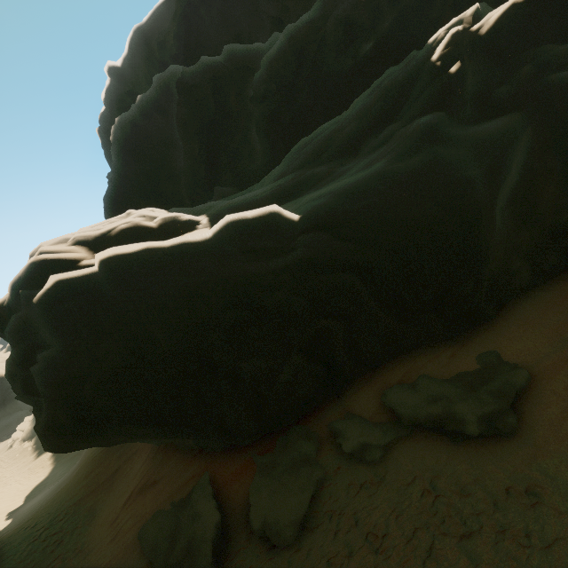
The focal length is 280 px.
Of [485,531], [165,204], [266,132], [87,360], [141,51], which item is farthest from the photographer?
[141,51]

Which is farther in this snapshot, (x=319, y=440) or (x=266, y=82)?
(x=266, y=82)

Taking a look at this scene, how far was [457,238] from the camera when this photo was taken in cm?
771

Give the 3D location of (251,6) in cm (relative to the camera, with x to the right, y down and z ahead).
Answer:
(-429, -3671, 3759)

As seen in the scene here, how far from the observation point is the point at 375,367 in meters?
10.3

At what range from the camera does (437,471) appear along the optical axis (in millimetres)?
6992

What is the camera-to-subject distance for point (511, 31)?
9664 mm

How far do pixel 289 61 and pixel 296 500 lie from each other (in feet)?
84.0

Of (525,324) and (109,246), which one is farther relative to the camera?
(109,246)

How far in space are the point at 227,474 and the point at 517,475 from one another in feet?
25.9

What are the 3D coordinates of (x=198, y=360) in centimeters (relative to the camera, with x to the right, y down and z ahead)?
(-260, 233, 862)

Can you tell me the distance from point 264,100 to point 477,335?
2204cm

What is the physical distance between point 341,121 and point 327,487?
48.1 ft

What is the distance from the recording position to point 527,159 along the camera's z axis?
9.22m

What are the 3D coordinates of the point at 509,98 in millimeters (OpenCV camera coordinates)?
(7282, -5994, 9156)

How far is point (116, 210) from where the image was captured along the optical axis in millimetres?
25203

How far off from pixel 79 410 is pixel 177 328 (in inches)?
158

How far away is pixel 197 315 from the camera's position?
26.2ft

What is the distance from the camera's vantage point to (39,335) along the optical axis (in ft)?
27.8

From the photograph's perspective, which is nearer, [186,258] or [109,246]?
[186,258]

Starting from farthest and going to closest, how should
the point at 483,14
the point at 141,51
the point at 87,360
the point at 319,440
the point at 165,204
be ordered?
the point at 141,51, the point at 165,204, the point at 483,14, the point at 319,440, the point at 87,360

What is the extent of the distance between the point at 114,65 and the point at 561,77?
54.0 metres

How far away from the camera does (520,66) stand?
940cm
